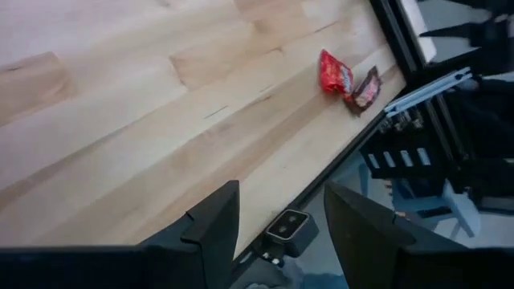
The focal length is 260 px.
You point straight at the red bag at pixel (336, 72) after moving 10.9 cm to the right and 2.6 cm up.
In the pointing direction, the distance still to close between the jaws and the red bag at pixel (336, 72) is 32.7 cm.
